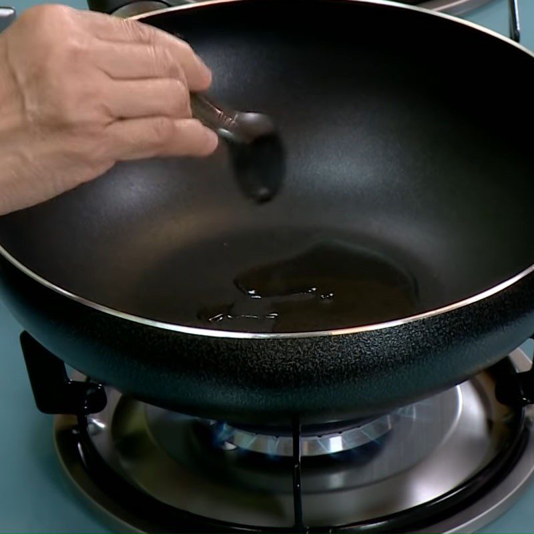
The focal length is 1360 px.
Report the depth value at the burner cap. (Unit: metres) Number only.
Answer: 0.664
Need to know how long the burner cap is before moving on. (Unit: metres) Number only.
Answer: 0.096
